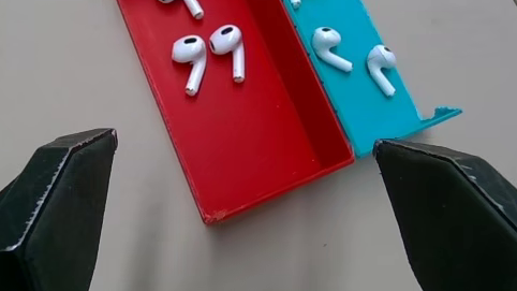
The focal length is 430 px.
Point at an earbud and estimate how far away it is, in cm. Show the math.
Pixel: (326, 38)
Endpoints: (320, 27), (337, 67)
Size in pixels = sqrt((337 - 320)**2 + (67 - 27)**2) = 43 px
True size ~ 2.5 cm
Distance from the camera = focal length * true size / size in pixels = 430 * 2.5 / 43 = 25.0 cm
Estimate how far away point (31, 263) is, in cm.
5.9
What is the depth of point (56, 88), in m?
0.208
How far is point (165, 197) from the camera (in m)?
0.205
